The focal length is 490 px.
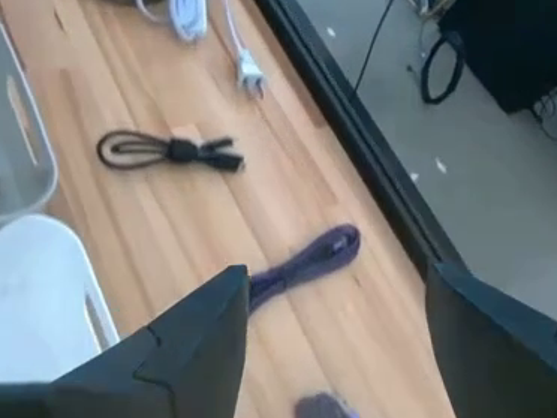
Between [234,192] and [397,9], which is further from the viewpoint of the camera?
[397,9]

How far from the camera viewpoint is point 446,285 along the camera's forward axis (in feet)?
0.31

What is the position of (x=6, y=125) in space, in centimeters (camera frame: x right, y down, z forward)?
(-16.5, -5.1, 30.0)

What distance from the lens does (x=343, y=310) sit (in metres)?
0.37

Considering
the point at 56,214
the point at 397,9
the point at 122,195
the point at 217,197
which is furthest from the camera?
the point at 397,9

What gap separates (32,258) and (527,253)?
1.97 metres

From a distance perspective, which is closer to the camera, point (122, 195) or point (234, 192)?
point (122, 195)

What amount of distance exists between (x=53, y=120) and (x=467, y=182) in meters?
1.84

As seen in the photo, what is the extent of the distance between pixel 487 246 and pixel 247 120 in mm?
1611

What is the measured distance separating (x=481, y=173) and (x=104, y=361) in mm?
2137

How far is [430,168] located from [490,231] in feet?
1.10

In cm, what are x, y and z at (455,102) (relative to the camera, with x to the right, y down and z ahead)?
(81.3, -48.6, 218.4)

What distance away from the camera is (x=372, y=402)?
0.34m

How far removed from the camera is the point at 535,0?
81.07 inches

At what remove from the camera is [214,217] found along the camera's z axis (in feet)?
1.19

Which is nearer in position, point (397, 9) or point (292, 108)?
point (292, 108)

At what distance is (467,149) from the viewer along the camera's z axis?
80.64 inches

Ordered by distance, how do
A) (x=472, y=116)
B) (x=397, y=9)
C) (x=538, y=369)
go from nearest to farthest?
(x=538, y=369) < (x=472, y=116) < (x=397, y=9)

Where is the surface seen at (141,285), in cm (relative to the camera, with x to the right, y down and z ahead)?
(-8.8, 4.9, 31.7)

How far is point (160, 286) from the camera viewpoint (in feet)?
1.06

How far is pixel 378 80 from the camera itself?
202.3 cm

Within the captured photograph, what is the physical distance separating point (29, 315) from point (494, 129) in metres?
2.29

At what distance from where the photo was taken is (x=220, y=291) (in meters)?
0.09
